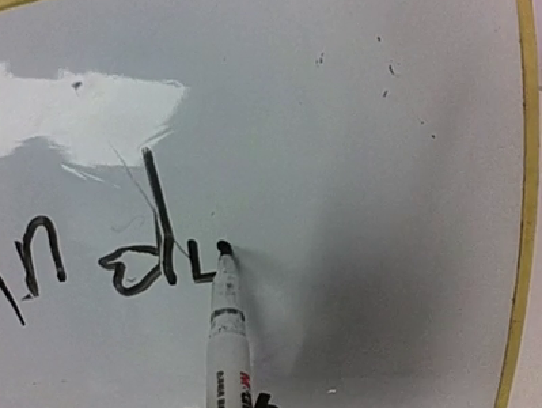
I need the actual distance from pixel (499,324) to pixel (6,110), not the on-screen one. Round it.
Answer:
Around 17 cm.
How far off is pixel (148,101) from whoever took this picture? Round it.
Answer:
Around 12 cm.
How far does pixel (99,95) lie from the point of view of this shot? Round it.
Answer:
Around 12 cm.
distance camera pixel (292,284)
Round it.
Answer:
Around 14 cm.
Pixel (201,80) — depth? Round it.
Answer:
Around 12 cm.
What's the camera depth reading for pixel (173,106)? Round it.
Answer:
Around 12 cm.
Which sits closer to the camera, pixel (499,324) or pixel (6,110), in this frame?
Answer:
Pixel (6,110).
